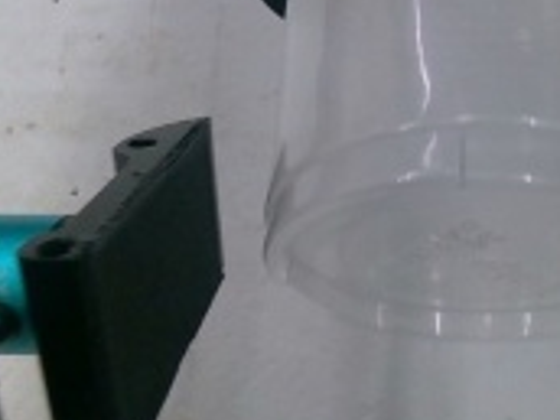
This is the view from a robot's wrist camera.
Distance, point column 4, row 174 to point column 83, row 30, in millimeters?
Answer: 54 millimeters
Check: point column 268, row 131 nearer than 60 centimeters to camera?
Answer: yes
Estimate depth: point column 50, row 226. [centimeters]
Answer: 9.0 centimeters
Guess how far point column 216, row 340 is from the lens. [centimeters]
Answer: 22.2 centimeters
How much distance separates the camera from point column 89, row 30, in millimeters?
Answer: 248 millimeters
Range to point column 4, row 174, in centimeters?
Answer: 24.0 centimeters
